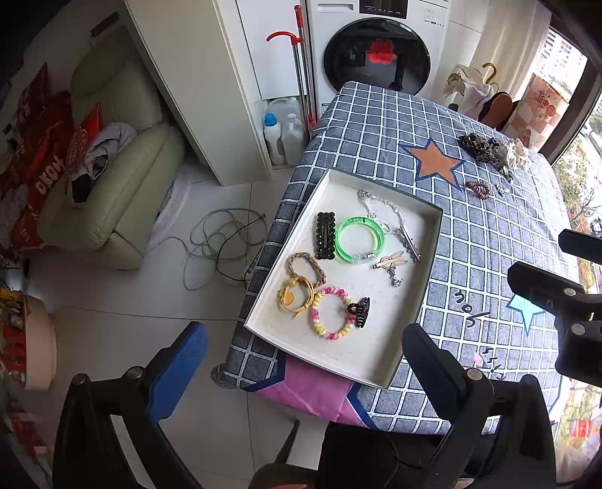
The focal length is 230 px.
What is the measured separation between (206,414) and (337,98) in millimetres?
1210

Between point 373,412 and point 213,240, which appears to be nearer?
point 373,412

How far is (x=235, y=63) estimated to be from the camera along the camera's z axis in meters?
0.524

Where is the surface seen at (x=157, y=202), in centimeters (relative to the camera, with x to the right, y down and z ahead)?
(-68.4, -25.2, 90.6)

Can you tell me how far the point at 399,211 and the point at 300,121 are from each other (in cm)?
84.6

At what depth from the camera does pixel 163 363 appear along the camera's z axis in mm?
71

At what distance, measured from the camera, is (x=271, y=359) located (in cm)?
30.9

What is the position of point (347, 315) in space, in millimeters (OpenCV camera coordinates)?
(61, 82, 317)

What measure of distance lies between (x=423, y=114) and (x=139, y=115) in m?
1.093

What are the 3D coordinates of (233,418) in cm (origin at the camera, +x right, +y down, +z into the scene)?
(-28.1, 64.8, 74.0)

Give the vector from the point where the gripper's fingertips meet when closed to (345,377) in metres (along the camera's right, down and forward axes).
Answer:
(0.052, 0.117, 0.130)

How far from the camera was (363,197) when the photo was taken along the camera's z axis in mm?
381

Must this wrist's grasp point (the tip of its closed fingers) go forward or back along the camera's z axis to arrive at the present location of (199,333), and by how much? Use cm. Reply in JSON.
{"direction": "back", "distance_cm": 3.4}

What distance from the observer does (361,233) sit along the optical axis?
1.176 ft

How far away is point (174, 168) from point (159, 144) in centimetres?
23.6

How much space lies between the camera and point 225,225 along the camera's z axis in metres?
1.039

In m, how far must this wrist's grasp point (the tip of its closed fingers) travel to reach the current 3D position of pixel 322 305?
0.199

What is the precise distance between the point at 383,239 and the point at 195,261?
2.971 ft

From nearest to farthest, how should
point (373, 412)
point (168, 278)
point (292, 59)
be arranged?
point (373, 412), point (292, 59), point (168, 278)

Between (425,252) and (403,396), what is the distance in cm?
22.3

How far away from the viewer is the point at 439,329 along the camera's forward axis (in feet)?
0.972

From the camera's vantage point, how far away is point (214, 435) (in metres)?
0.709

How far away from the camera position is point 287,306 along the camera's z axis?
0.330m

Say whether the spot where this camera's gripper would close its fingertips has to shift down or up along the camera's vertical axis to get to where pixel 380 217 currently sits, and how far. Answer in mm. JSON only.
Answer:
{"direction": "up", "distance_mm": 100}

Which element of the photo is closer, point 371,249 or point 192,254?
point 371,249

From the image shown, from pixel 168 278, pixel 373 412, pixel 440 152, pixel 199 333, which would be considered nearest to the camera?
pixel 199 333
